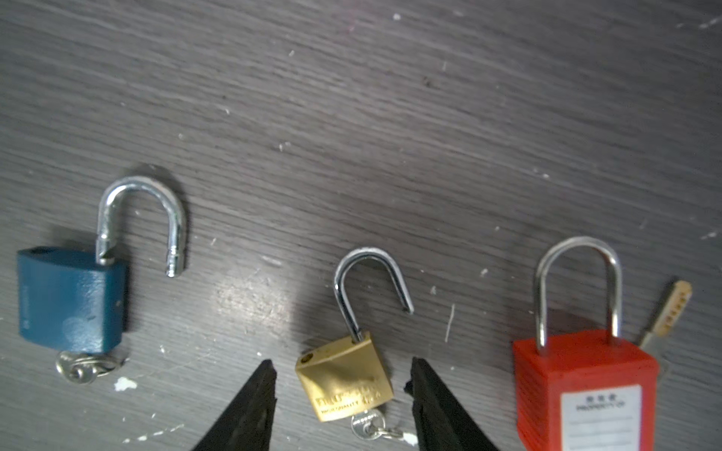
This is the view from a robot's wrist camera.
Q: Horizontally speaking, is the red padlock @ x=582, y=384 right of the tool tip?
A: Yes
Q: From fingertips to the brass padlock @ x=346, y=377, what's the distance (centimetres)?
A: About 1.0 cm
